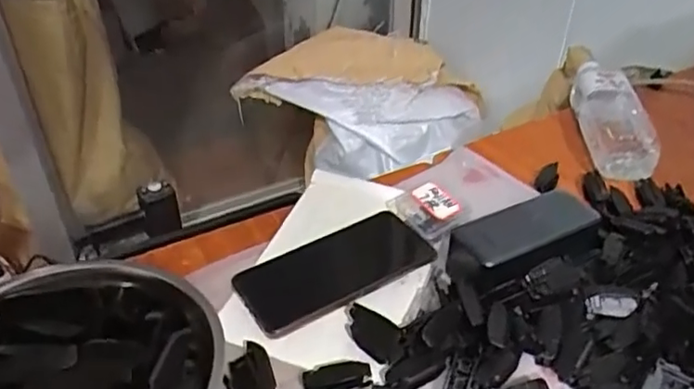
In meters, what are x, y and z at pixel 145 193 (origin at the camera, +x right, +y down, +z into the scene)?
(-0.403, -0.003, 1.210)

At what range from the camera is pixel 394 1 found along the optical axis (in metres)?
1.281

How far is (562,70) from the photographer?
34.44 inches

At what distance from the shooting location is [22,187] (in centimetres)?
130.9

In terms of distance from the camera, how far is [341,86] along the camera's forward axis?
117.7cm

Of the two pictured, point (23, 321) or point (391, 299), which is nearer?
point (23, 321)

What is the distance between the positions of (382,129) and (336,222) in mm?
670

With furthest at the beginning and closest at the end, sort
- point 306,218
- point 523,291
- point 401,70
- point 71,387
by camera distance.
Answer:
point 401,70, point 306,218, point 523,291, point 71,387

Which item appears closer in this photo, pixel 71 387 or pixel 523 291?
pixel 71 387

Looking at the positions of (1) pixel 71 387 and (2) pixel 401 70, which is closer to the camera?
(1) pixel 71 387

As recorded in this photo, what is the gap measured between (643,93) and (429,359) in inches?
21.80

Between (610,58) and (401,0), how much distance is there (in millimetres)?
440

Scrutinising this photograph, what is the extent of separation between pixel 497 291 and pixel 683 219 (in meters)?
0.190

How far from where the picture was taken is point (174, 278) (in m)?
0.457

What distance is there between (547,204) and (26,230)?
1.260 m

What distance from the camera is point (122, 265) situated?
0.467 metres

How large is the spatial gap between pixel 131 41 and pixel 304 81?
1519 mm

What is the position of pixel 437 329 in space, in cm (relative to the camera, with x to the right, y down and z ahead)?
(6.9, 10.3, 46.1)

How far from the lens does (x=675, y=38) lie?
103.8 cm

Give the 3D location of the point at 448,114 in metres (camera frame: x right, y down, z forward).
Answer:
(0.203, -0.161, 1.213)

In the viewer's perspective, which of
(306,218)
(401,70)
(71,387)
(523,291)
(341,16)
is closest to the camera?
(71,387)

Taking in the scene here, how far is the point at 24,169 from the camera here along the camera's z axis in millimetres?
1273

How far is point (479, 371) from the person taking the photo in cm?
43.4
